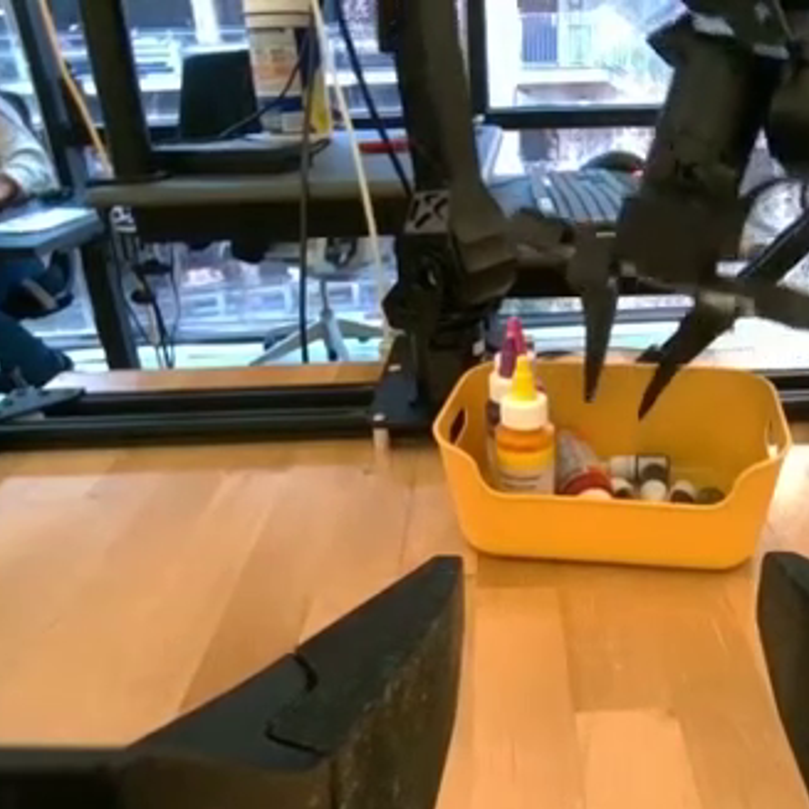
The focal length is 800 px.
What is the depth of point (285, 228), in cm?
92.2
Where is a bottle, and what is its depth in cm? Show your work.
Pixel: (525, 434)
Edges: (525, 357), (525, 493)
Span in pixels = 493 - 357 = 136 px
True span ~ 8.0 cm
Distance = focal length * true span / span in pixels = 800 * 8.0 / 136 = 47.1 cm
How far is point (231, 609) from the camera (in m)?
0.45
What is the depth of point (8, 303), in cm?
194.4
